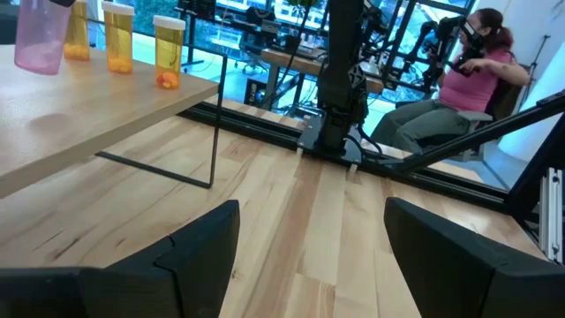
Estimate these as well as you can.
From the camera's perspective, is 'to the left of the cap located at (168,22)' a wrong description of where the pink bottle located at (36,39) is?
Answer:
no
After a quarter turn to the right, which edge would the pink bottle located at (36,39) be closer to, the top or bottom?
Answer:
top
